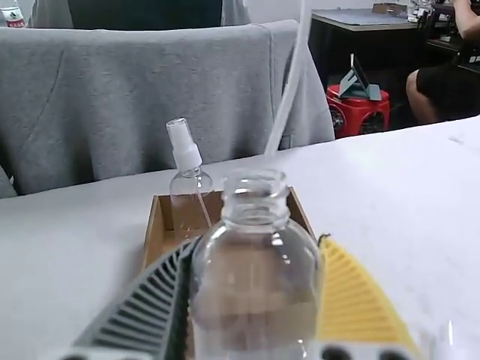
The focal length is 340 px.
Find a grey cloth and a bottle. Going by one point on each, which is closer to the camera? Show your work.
Grey cloth: pixel (88, 97), depth ≈ 42.1 cm
Bottle: pixel (190, 187), depth ≈ 31.2 cm
Compare the depths: 31.2 < 42.1
Closer to the camera: bottle
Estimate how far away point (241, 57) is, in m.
0.449
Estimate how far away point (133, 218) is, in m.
0.441
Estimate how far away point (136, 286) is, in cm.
9.4
